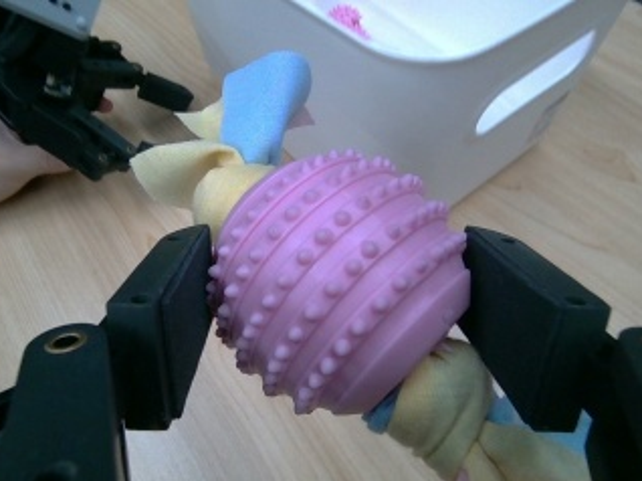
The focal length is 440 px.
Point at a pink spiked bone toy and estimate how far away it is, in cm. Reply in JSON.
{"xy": [340, 283], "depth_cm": 7.8}
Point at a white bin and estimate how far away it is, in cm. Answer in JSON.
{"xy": [439, 93], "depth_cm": 17.4}
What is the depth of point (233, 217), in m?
0.092
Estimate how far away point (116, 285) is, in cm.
29.4
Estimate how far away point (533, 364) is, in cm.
7.2
